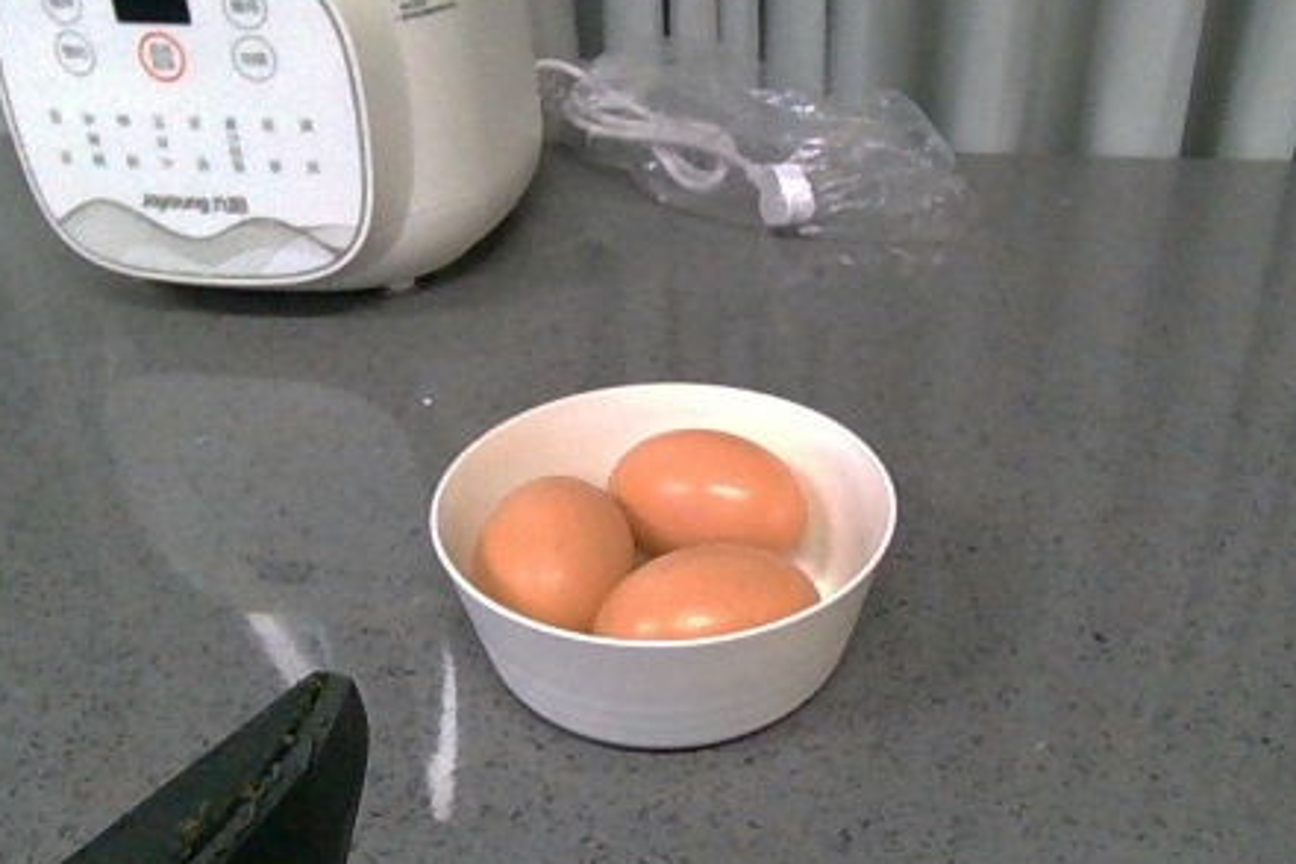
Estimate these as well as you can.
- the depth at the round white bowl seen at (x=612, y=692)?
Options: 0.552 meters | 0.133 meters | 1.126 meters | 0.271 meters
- 0.271 meters
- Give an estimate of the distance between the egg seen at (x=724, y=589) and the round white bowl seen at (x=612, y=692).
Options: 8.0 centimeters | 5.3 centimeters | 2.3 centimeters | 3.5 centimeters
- 3.5 centimeters
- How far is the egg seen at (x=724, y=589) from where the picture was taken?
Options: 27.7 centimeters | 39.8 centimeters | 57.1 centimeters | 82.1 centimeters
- 27.7 centimeters
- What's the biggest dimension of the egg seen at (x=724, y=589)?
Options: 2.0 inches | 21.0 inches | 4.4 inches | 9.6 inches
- 2.0 inches
